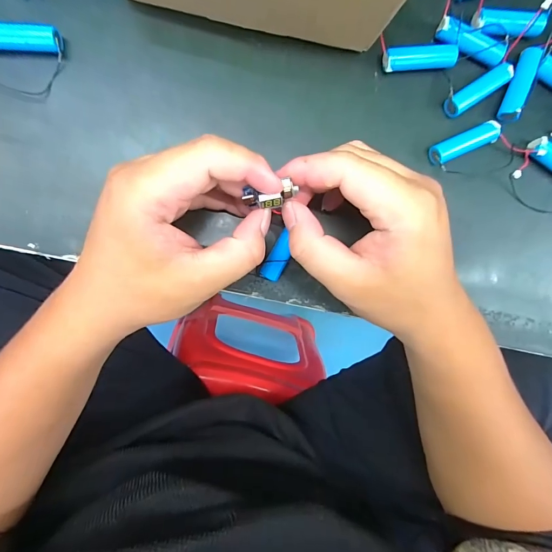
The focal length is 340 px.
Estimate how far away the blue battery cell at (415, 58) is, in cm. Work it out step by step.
Opposite edges: (381, 60), (458, 54)
Real span ≈ 5.5 cm
Span in pixels = sqrt((458 - 381)^2 + (60 - 54)^2) = 77 px
Distance from the camera = focal length * real span / span in pixels = 340 * 5.5 / 77 = 24.3 cm
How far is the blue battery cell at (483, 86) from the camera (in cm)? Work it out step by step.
Opposite edges: (444, 112), (513, 66)
Real span ≈ 6.0 cm
Span in pixels = sqrt((513 - 444)^2 + (112 - 66)^2) = 83 px
Distance from the camera = focal length * real span / span in pixels = 340 * 6.0 / 83 = 24.6 cm
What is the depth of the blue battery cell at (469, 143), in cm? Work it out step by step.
Opposite edges: (428, 159), (501, 127)
Real span ≈ 5.8 cm
Span in pixels = sqrt((501 - 428)^2 + (159 - 127)^2) = 80 px
Distance from the camera = focal length * real span / span in pixels = 340 * 5.8 / 80 = 24.6 cm
